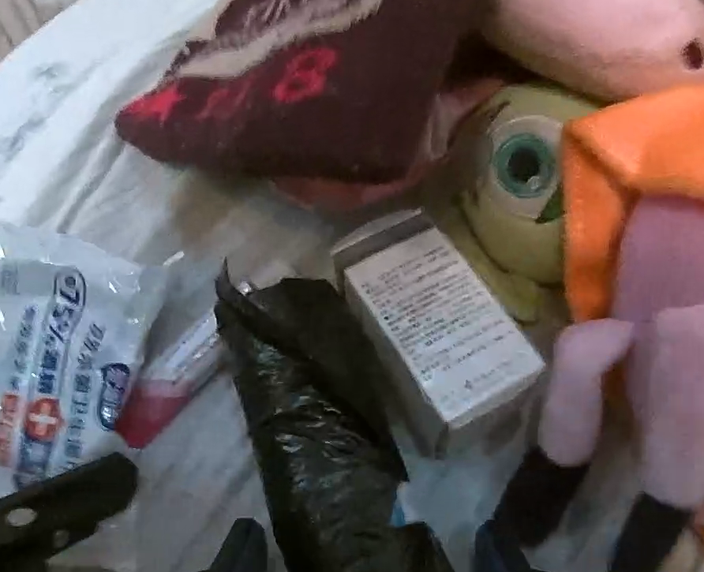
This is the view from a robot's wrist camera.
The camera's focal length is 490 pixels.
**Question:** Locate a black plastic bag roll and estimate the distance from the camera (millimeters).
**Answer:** x=347, y=463, 99 mm

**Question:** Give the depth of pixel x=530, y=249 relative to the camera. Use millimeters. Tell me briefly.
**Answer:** The camera sees pixel x=530, y=249 at a depth of 128 mm.

